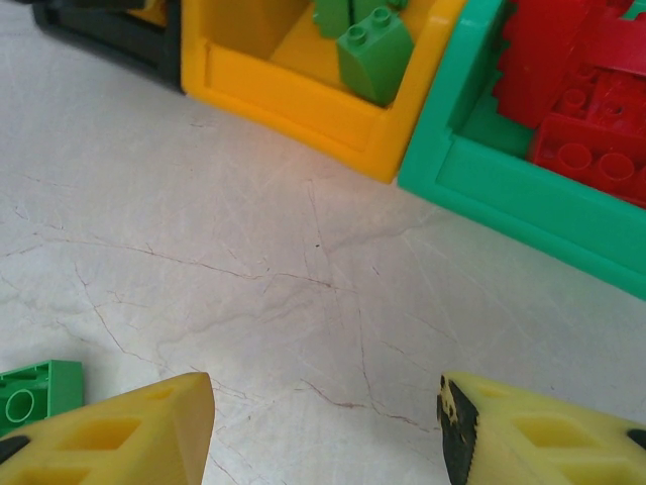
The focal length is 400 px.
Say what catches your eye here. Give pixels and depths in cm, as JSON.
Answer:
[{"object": "yellow bin", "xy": [303, 101], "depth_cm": 16.7}, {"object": "green bin", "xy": [525, 192], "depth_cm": 14.2}, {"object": "bare bench", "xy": [303, 303], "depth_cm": 18.9}]

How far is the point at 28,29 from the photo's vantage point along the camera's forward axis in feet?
0.943

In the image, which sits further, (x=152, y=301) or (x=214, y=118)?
(x=214, y=118)

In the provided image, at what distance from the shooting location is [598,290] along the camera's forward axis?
0.171m

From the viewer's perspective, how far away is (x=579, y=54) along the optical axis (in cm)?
16.2

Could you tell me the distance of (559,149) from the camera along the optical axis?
16.5 cm

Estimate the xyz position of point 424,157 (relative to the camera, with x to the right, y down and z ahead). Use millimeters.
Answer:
(40, -32, 147)

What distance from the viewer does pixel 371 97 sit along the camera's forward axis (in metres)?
0.199

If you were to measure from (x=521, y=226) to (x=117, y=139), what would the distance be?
0.741 ft

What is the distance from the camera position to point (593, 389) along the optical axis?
0.520 ft

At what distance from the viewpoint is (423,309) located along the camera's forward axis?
179 mm

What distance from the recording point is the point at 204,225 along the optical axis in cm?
21.1

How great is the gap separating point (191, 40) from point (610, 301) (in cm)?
22.1

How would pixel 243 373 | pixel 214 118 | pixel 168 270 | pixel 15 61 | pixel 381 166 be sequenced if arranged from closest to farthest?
1. pixel 381 166
2. pixel 243 373
3. pixel 168 270
4. pixel 214 118
5. pixel 15 61

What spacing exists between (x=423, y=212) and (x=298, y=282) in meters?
0.070

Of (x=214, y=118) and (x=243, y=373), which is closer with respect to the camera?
(x=243, y=373)

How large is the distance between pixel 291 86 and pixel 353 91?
54 millimetres

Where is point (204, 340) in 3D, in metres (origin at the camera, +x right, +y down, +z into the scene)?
(-0.055, 0.046, 0.190)
